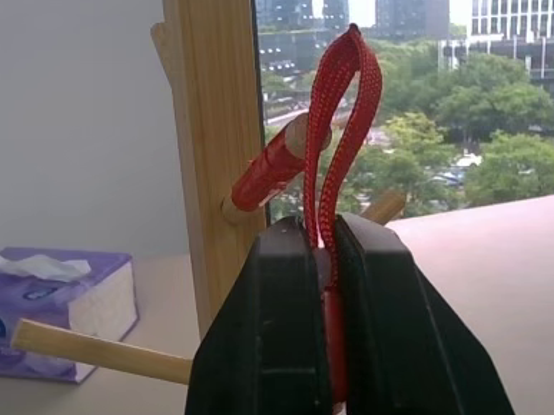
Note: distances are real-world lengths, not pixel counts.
A straight line from point column 122, row 269 to point column 211, row 339 would be 38 centimeters long.
Point column 315, row 309 lies at roughly 7 centimeters from the camera.
In this image, the depth of point column 262, row 291 is roughly 7 centimeters.
Of point column 122, row 269 and point column 360, row 292, the one sitting further away is point column 122, row 269.
Along the camera's viewing axis, point column 398, row 361 is 6 centimeters out.
Point column 317, row 312 sits 7 centimeters from the camera.
